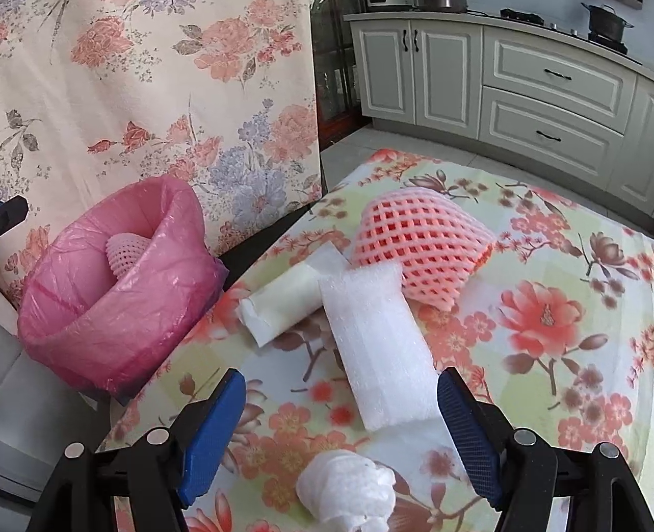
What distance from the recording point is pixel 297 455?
17.2 cm

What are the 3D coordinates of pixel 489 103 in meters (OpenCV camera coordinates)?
(0.782, -0.822, 1.254)

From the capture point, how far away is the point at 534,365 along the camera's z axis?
7.02 inches

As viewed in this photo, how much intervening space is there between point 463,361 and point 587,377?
0.337ft

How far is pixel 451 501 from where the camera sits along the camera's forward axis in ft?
0.438

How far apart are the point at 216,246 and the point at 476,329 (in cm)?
45.1

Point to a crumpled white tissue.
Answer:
(349, 488)

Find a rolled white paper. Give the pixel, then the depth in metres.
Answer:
[282,300], 0.233 metres

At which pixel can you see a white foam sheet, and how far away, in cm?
(378,351), 17.5 cm

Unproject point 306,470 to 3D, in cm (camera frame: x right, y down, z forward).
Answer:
(-1.2, 10.8, 14.2)

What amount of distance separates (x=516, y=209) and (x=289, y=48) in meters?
0.470

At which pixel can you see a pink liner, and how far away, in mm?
(100, 325), 197 mm

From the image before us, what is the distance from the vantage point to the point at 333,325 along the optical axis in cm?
19.3

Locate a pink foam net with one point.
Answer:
(421, 243)

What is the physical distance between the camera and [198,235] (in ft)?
0.994

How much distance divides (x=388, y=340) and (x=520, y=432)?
115 mm

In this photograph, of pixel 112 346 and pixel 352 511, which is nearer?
pixel 352 511

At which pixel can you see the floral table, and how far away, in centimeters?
[594, 365], 16.3 centimeters

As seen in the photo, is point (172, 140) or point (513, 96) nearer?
point (172, 140)

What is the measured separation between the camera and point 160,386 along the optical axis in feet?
0.735

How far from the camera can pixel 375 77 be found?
158.3 centimetres

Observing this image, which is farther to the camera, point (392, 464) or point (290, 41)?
point (290, 41)

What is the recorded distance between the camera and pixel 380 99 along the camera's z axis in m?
1.683
